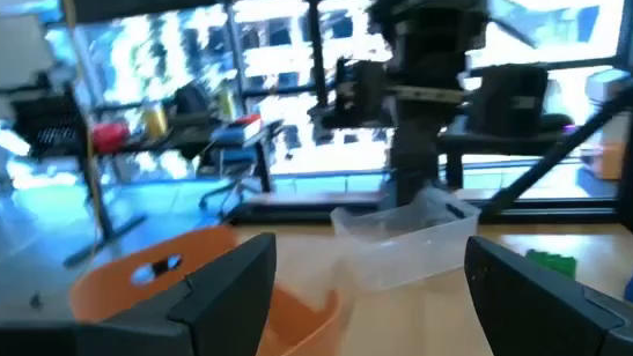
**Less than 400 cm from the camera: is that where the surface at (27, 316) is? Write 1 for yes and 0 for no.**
1

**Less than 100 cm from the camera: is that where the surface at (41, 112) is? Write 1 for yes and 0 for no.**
0

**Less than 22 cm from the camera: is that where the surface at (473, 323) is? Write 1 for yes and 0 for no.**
0

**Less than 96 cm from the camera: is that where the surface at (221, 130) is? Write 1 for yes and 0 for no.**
0

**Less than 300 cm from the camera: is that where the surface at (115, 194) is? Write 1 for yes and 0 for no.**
0

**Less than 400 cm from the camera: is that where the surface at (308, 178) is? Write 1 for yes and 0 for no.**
1

